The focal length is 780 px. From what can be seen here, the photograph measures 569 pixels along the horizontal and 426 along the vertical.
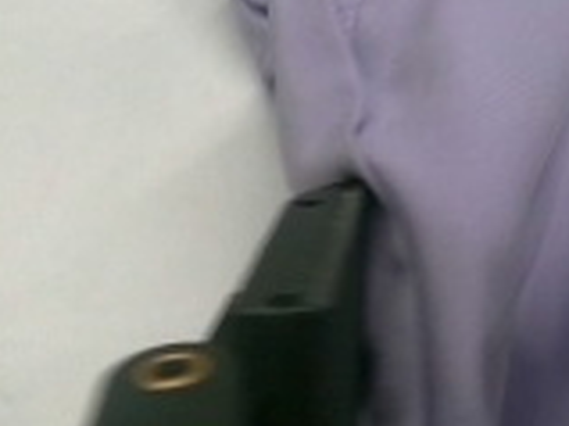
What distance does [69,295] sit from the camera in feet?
0.490

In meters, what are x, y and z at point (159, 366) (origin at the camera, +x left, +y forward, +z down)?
(0.012, 0.078, 0.015)

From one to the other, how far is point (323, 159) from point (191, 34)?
3.31 inches

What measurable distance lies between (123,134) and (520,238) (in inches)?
3.65

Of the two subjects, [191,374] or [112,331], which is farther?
[112,331]

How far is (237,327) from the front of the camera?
7.9 cm

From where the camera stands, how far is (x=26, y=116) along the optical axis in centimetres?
18.2

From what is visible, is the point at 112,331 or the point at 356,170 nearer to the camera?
the point at 356,170

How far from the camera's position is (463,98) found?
0.119 m

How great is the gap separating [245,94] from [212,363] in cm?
10.8

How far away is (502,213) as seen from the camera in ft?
0.359

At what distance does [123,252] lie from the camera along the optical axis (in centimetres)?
15.4

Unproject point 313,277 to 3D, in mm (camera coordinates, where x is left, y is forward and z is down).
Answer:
(-3, 85, 7)

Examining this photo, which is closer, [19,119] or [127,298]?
[127,298]

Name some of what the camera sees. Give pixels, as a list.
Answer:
- lilac cloth [509, 406]

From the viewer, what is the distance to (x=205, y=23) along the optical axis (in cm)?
19.4

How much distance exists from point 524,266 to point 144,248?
0.236ft

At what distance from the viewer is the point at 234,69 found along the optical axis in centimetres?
18.2
